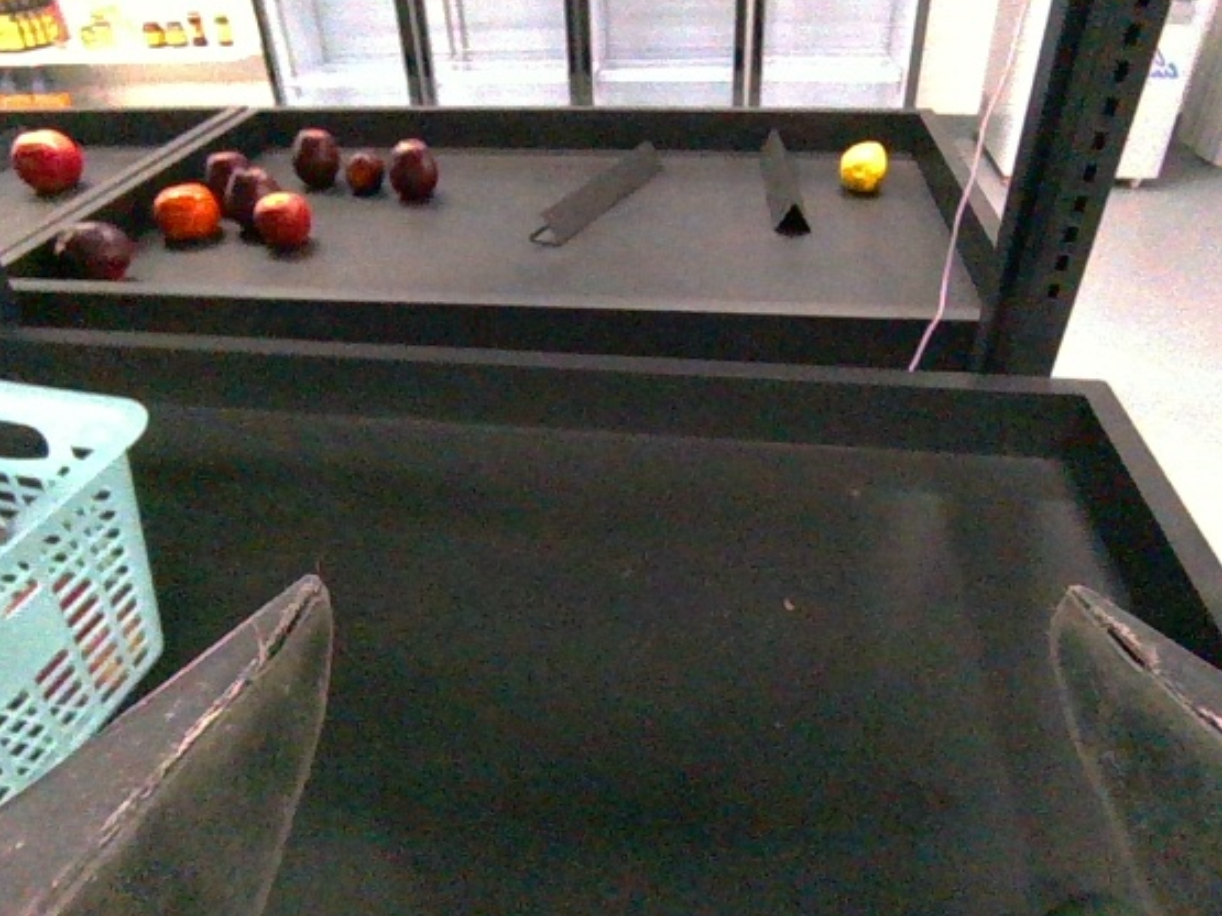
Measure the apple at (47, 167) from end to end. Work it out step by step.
Physical span ~ 10.4 cm
Endpoints: (47, 131), (47, 194)
Apparent span = 194 - 131 = 63 px
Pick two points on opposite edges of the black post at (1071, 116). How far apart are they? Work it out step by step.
Physical span ~ 7.4 cm
Endpoints: (1031, 103), (1125, 134)
Apparent span = sqrt((1125 - 1031)**2 + (134 - 103)**2) = 99 px
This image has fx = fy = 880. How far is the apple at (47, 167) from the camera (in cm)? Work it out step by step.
Depth = focal length * physical span / apparent span = 880 * 10.4 / 63 = 145.3 cm
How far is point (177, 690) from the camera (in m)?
0.07
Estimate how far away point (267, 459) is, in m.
0.80
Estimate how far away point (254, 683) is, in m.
0.08
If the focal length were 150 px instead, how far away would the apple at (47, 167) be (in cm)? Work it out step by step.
Depth = focal length * physical span / apparent span = 150 * 10.4 / 63 = 24.8 cm
